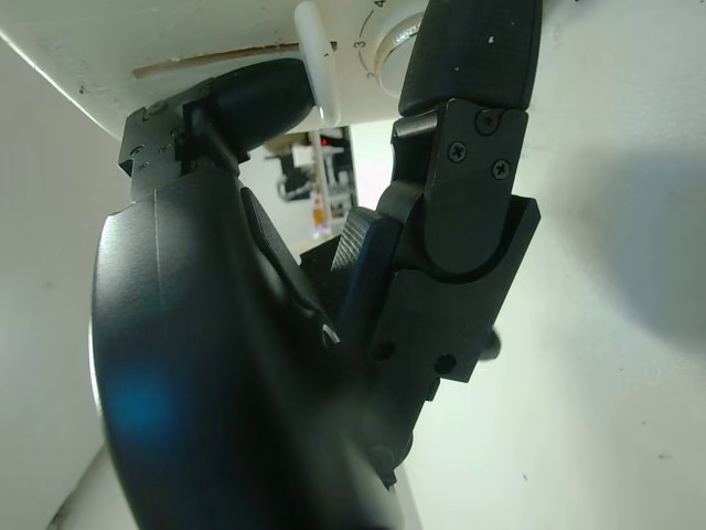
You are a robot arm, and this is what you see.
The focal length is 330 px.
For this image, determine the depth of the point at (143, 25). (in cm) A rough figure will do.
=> about 6 centimetres
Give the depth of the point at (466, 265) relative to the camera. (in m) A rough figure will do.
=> about 0.05 metres
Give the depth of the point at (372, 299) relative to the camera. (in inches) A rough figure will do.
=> about 2 inches
